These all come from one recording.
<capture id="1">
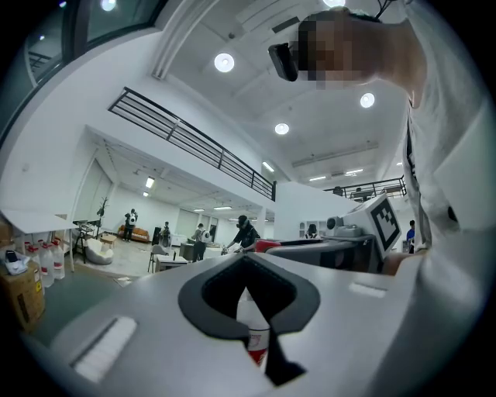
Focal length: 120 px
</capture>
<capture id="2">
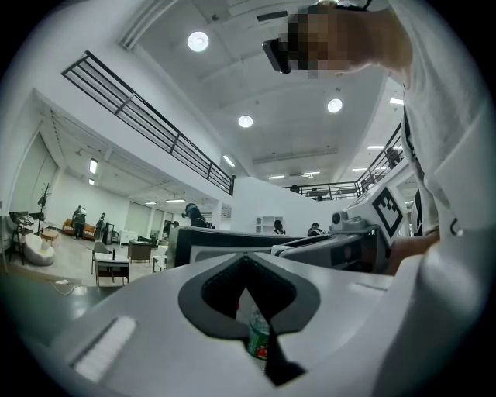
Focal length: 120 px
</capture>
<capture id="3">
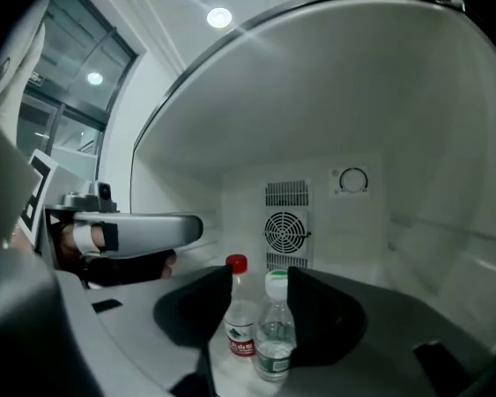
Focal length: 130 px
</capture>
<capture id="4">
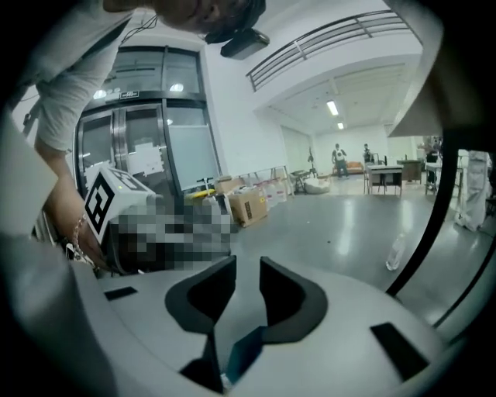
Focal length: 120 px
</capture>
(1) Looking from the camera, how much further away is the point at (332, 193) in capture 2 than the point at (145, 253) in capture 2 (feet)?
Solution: around 6.5 feet
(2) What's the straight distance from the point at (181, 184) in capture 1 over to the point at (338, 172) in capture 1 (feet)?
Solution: around 29.5 feet
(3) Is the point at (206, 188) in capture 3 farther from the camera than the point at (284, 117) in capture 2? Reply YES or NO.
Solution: NO
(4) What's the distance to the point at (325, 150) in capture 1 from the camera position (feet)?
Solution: around 17.5 feet
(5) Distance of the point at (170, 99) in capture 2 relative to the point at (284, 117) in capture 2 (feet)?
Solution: around 14.3 feet
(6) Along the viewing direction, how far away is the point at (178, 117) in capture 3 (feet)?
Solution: around 0.4 feet
